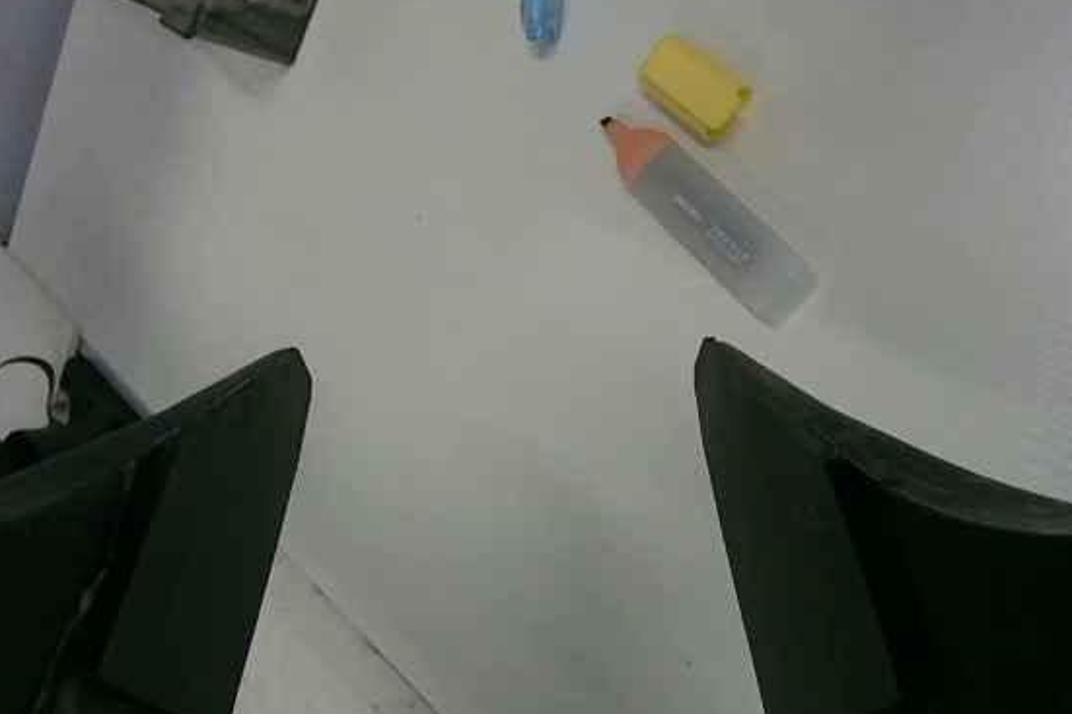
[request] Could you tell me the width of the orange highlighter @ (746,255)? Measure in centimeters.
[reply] 2.5 centimeters
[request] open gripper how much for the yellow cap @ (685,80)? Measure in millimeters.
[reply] 25 millimeters
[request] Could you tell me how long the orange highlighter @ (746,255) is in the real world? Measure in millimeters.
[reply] 102 millimeters
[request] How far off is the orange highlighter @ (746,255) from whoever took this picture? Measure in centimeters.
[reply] 25.9 centimeters
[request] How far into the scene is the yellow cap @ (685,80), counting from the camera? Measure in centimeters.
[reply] 27.3 centimeters
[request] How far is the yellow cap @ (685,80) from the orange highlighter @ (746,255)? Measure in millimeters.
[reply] 66 millimeters
